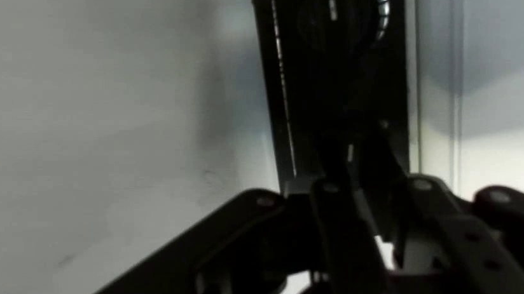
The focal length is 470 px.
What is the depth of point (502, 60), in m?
0.164
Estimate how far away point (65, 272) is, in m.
0.112
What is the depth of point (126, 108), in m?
0.125
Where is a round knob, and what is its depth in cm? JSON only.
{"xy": [335, 14], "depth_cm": 15.0}
